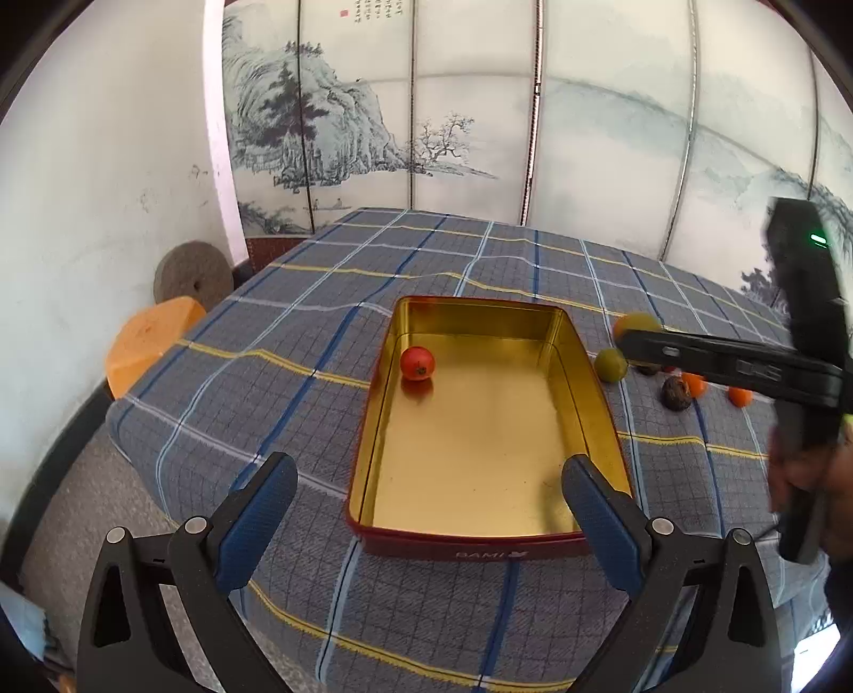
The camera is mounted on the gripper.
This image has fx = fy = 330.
- If a robot asked for the item further left, in the camera's view, chose wrongly, which did it take, the orange stool near (155, 328) or the green fruit near (611, 367)?
- The green fruit
- From the viewpoint of someone looking out from the camera, is the dark brown wrinkled fruit near (676, 398) on their left or right?
- Right
- Someone says the orange stool near (155, 328) is nearer to the camera than the green fruit near (611, 367). Are they right?
- No
- With depth measured from the camera, does `depth(the orange stool near (155, 328)) > depth(the small red fruit near (416, 362))` hold?
- Yes
- Imagine showing someone this image flipped left-to-right; which object would they see farther right, the green fruit near (611, 367) or the small red fruit near (416, 362)?
- The small red fruit
- Would pulling the dark brown wrinkled fruit near (676, 398) toward the orange stool near (155, 328) mean dragging it to the right in the image?
- No
